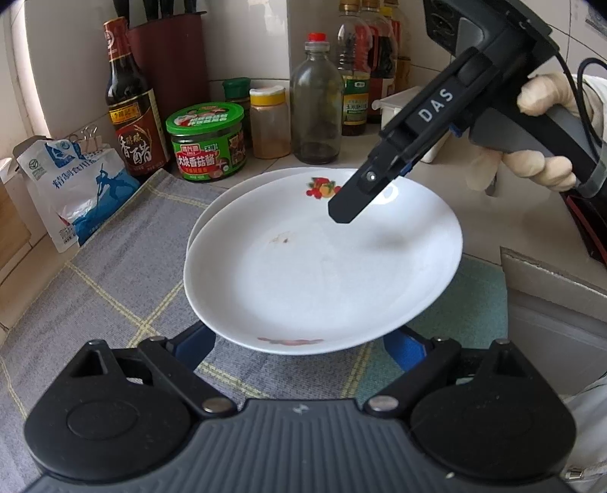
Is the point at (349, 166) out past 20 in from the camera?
No.

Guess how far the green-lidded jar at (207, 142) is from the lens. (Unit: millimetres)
304 mm.

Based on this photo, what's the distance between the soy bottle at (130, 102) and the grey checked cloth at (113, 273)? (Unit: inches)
8.3 in.

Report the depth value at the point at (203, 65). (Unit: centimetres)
34.6 cm.

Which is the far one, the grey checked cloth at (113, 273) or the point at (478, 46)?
The grey checked cloth at (113, 273).

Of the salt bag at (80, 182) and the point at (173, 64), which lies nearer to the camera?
The salt bag at (80, 182).

